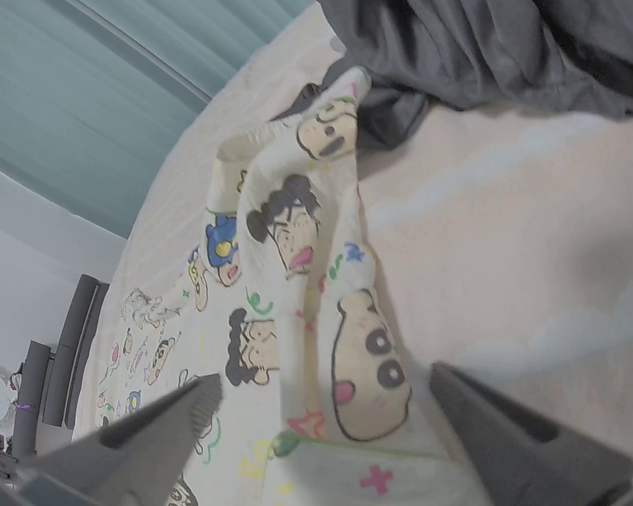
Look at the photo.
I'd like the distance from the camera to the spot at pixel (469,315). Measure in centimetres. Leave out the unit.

8.1

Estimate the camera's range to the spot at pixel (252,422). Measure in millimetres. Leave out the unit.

112

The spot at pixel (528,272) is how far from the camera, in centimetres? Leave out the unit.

7.4

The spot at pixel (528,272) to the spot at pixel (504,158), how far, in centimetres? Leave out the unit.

5.2

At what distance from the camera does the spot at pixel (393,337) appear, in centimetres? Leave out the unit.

9.5

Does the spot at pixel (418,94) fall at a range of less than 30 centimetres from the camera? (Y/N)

Y.

